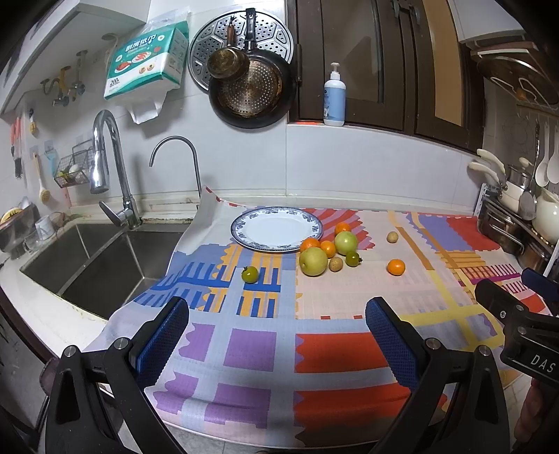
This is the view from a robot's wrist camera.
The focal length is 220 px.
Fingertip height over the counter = 152 mm
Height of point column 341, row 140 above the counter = 210 mm
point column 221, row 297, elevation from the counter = 0 mm
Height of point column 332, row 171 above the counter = 122 mm
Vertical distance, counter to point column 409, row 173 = 140 mm
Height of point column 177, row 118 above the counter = 294 mm
